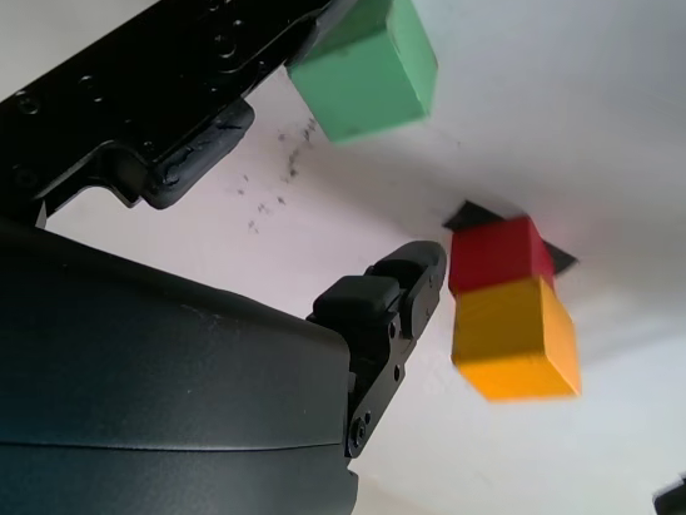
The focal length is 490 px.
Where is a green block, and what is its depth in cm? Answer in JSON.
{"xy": [366, 79], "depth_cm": 21.0}
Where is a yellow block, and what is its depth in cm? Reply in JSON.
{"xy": [513, 327], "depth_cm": 24.9}
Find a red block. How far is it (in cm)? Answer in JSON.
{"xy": [496, 252], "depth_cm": 28.9}
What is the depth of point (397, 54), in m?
0.20
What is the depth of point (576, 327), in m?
0.36
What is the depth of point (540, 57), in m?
0.23
